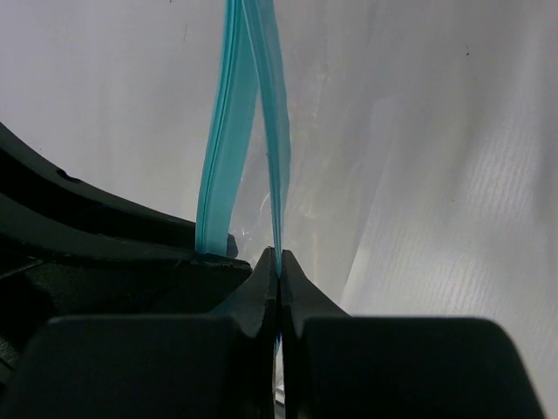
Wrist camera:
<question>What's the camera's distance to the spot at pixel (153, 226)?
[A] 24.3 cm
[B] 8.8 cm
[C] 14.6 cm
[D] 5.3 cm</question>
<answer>C</answer>
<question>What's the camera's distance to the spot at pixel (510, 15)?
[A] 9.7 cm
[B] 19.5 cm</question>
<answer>B</answer>
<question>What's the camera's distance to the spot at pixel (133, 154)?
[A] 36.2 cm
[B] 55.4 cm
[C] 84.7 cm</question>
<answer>A</answer>
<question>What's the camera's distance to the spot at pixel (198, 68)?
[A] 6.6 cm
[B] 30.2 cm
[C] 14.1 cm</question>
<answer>B</answer>
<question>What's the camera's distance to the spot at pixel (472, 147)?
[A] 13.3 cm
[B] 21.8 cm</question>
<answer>B</answer>
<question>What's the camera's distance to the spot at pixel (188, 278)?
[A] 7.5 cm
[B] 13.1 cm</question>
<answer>B</answer>
